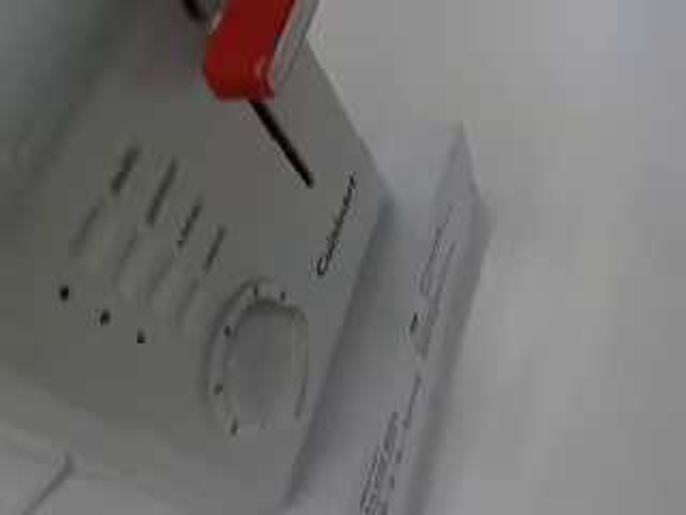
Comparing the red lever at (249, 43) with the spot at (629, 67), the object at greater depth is the spot at (629, 67).
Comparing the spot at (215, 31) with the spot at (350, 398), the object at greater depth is the spot at (350, 398).
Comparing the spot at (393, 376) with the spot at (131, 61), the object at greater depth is the spot at (393, 376).
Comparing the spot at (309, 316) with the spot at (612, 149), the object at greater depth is the spot at (612, 149).
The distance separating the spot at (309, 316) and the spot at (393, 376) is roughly 1.9 inches.
